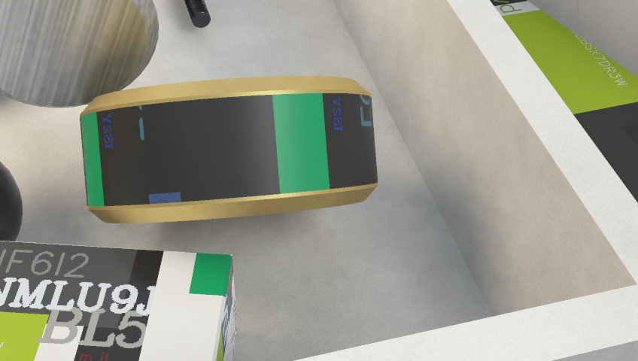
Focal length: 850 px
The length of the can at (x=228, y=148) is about 8.1 centimeters.
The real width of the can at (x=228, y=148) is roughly 3.5 centimeters.
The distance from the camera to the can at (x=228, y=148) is 21.1 centimeters.
